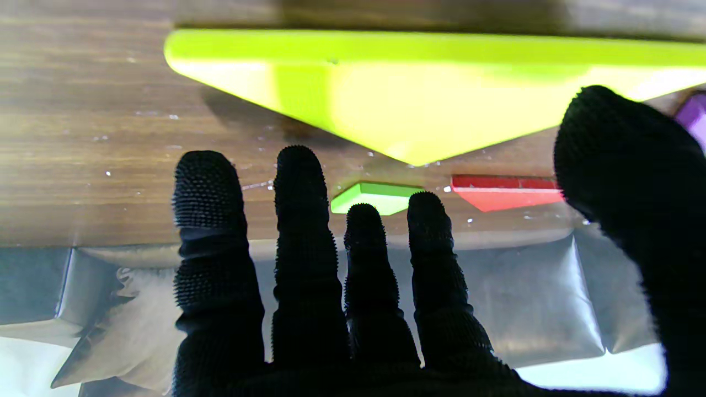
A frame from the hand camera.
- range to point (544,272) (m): 0.519
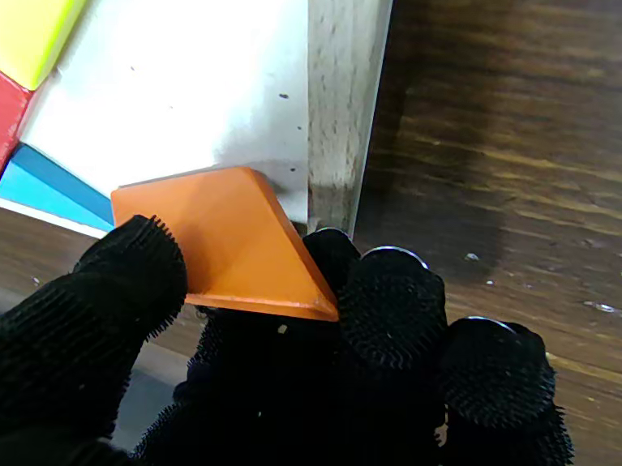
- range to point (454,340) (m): 0.087
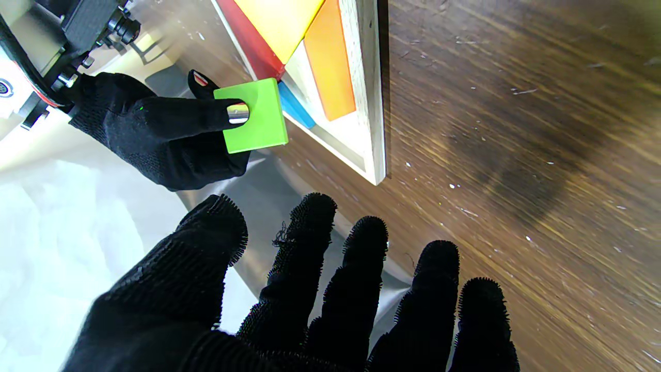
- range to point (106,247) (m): 0.609
